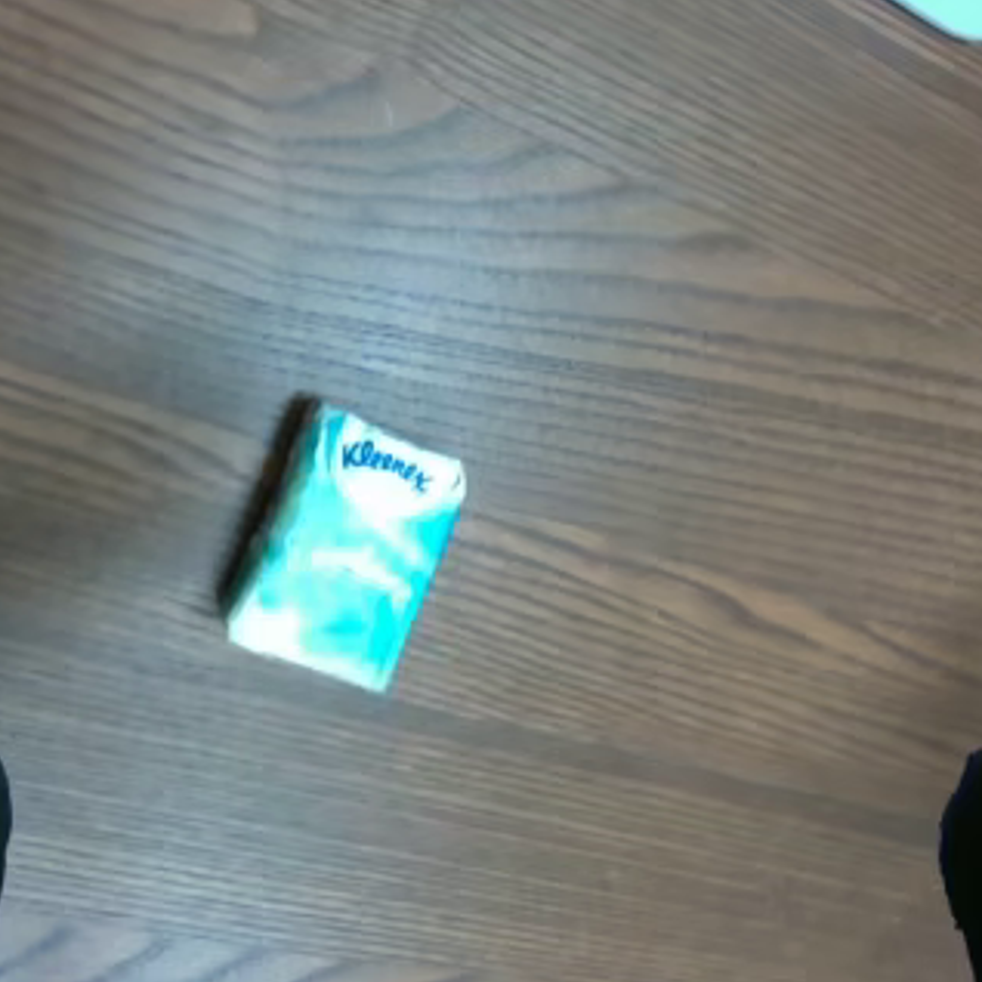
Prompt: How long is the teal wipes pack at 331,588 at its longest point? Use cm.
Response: 7.2cm

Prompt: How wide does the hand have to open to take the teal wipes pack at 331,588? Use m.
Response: 0.051m

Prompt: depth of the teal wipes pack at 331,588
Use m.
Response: 0.296m

